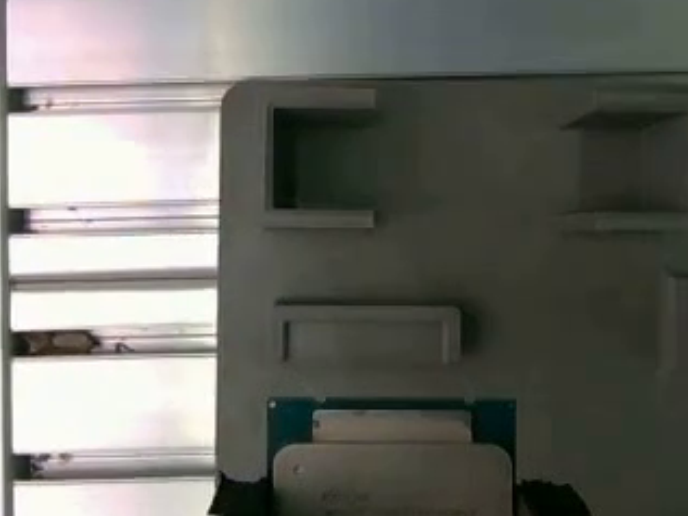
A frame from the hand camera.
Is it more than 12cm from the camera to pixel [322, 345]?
yes

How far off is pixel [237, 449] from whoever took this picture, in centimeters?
27.6

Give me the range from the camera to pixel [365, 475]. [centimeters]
15.6

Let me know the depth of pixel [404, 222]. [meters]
0.274

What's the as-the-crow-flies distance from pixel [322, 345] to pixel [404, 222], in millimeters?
47

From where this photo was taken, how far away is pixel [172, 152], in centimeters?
27.7

